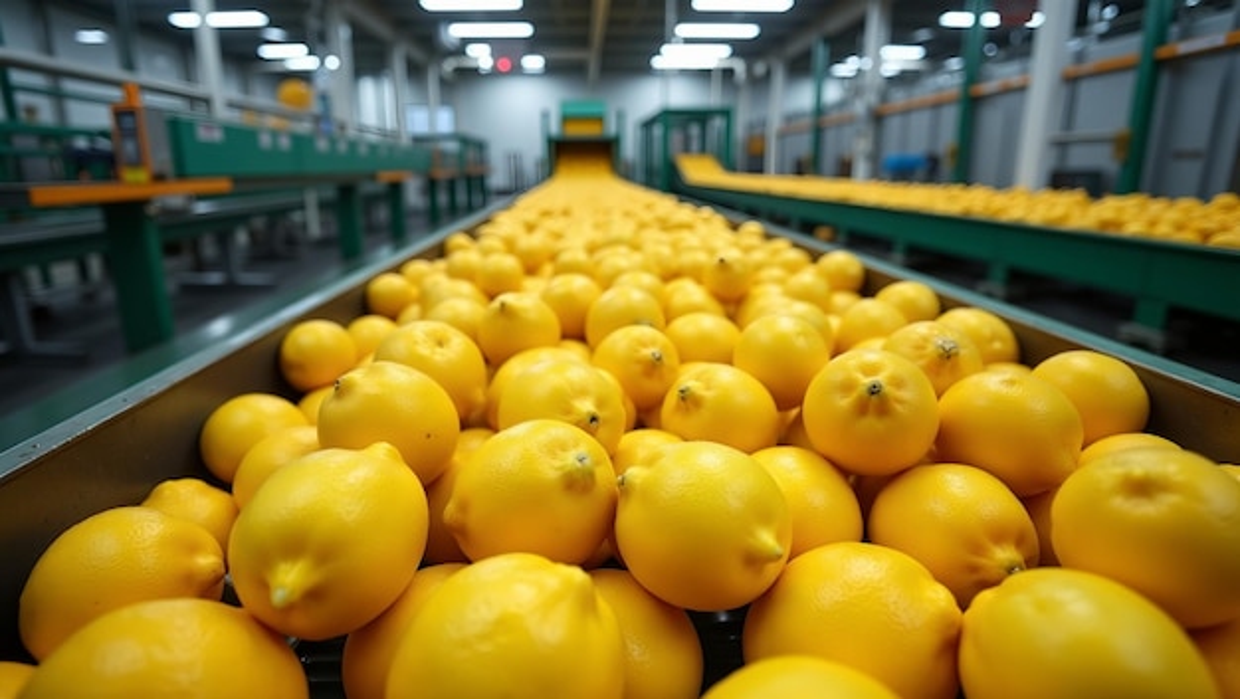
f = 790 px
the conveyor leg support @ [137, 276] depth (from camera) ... 312 centimetres
